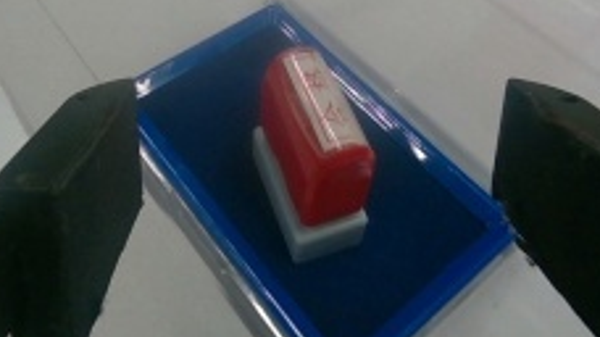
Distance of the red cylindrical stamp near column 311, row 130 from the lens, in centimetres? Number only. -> 16.1
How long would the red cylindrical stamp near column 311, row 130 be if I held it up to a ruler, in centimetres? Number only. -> 5.2
